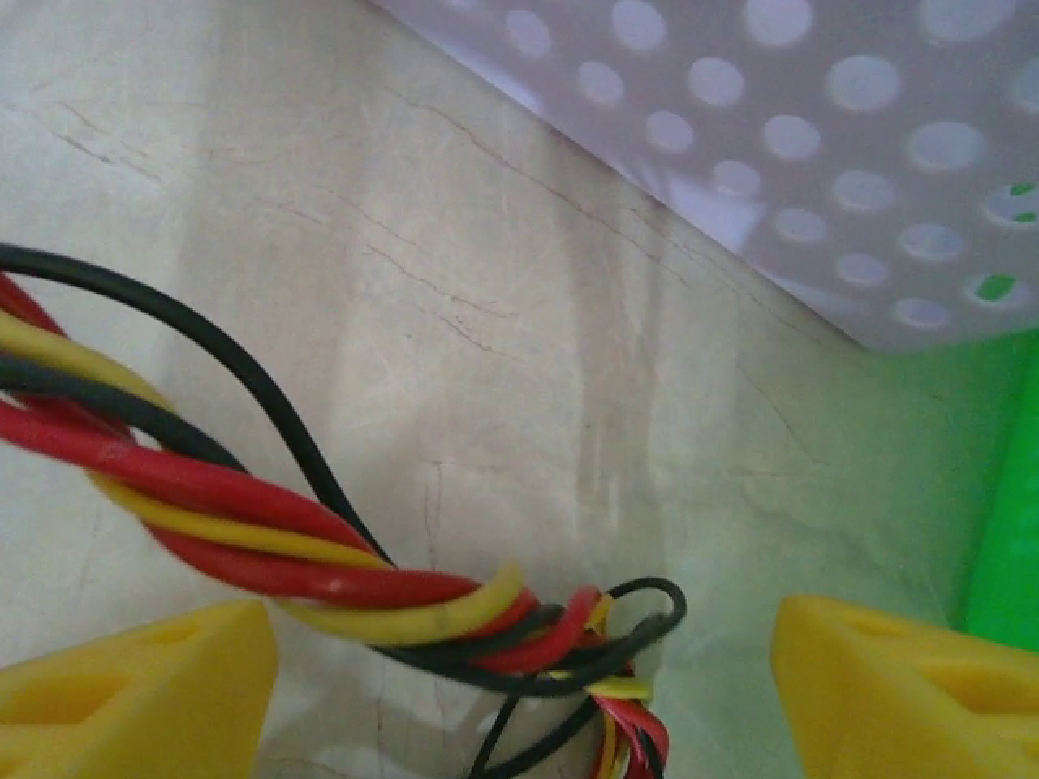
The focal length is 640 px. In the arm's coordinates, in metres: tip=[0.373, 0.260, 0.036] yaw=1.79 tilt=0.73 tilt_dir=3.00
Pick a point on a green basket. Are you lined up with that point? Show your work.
Green basket: at (1000, 615)
Going straight down, the gripper lands at: (522, 632)
Error right in the picture ≈ 0.100 m
Error up in the picture ≈ -0.003 m
Picture right, in the arm's axes = (cos(yaw), sin(yaw)) = (cos(1.79), sin(1.79)) = (-0.217, 0.976)
Picture up, in the arm's axes = (-sin(yaw), cos(yaw)) = (-0.976, -0.217)
Move = error right × picture right + error up × picture up = 0.100 × (-0.217, 0.976) + (-0.003) × (-0.976, -0.217) = (-0.019, 0.098) m
New position = tip + move = (0.373, 0.260) + (-0.019, 0.098) = (0.354, 0.358) m
Length of the move = √((-0.019)² + 0.098²) = 0.100 m
Lined up (within 0.02 m)? 0.100 ≥ 0.02, so no
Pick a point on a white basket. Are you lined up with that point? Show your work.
White basket: at (849, 145)
Going straight down, the gripper lands at: (522, 632)
Error right in the picture ≈ 0.043 m
Error up in the picture ≈ 0.069 m
Picture right, in the arm's axes = (cos(yaw), sin(yaw)) = (cos(1.79), sin(1.79)) = (-0.217, 0.976)
Picture up, in the arm's axes = (-sin(yaw), cos(yaw)) = (-0.976, -0.217)
Move = error right × picture right + error up × picture up = 0.043 × (-0.217, 0.976) + 0.069 × (-0.976, -0.217) = (-0.077, 0.027) m
New position = tip + move = (0.373, 0.260) + (-0.077, 0.027) = (0.296, 0.287) m
Length of the move = √((-0.077)² + 0.027²) = 0.082 m
Lined up (within 0.02 m)? 0.082 ≥ 0.02, so no
